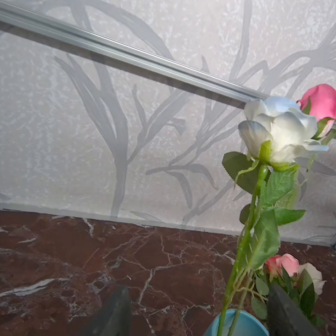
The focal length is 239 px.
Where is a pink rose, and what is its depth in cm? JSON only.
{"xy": [322, 107], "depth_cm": 27.0}
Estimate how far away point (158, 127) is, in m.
0.584
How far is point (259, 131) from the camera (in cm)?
21.4
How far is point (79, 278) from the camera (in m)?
0.465
